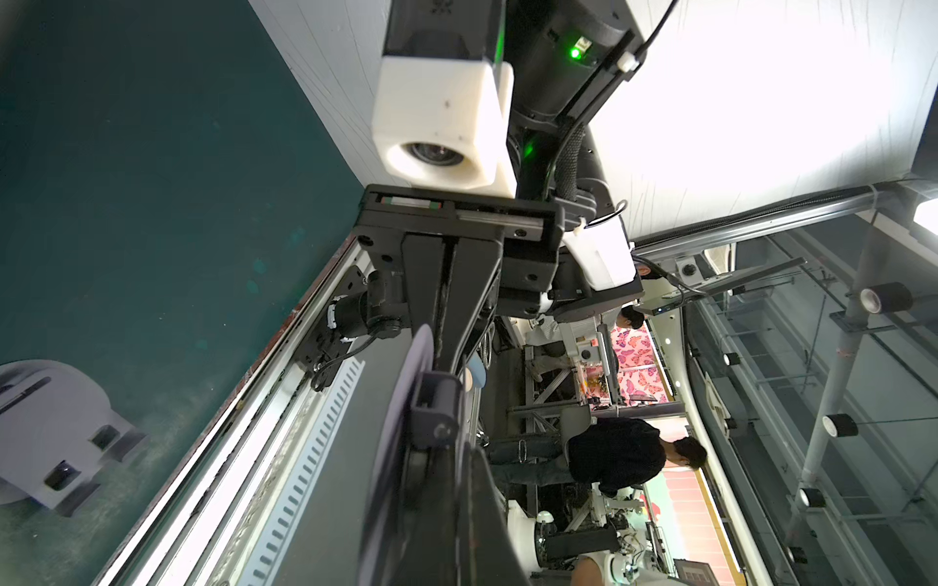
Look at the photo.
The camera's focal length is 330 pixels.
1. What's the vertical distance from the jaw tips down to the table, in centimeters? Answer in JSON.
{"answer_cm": 33.5}
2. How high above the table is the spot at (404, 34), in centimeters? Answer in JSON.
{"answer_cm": 35.3}
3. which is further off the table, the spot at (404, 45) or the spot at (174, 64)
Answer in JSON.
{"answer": "spot at (404, 45)"}
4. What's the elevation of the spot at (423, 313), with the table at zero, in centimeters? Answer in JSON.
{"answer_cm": 31.2}
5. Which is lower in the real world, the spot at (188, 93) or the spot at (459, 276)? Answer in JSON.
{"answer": "spot at (188, 93)"}
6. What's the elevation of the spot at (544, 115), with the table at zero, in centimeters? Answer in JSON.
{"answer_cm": 37.7}
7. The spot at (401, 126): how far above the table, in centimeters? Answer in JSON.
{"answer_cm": 34.8}
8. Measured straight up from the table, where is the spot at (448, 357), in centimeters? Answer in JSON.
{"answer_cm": 32.1}
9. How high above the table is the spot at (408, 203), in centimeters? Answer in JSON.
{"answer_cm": 31.0}
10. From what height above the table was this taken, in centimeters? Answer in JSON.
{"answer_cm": 38.1}
